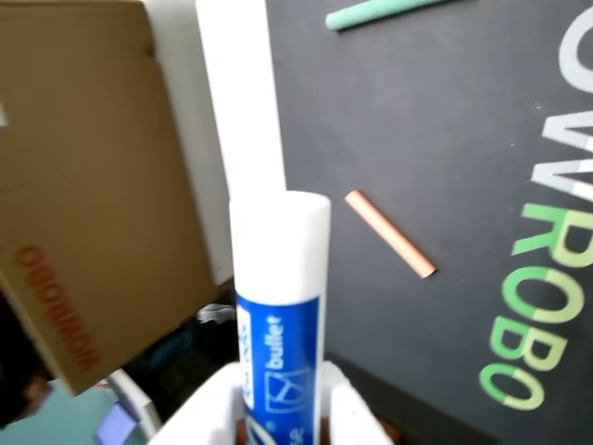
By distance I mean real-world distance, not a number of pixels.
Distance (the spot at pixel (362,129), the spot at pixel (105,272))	31.9 centimetres
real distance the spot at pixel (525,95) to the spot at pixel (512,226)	7.2 centimetres
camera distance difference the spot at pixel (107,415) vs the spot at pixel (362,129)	156.8 centimetres
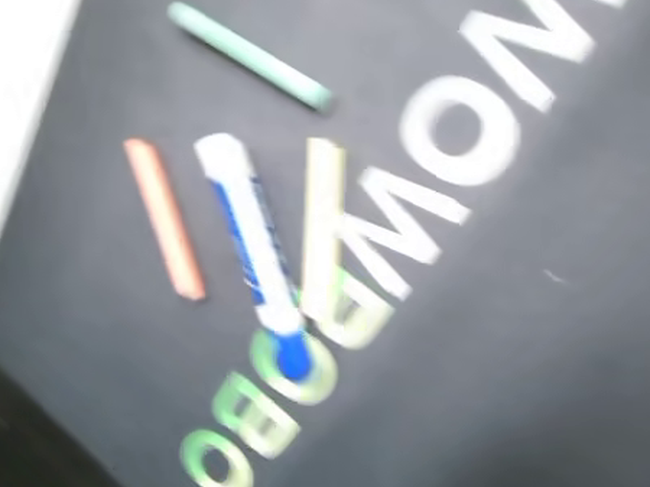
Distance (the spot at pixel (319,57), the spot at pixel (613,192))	13.2 centimetres
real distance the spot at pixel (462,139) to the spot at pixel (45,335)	26.1 centimetres
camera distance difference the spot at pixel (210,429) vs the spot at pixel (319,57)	4.2 centimetres
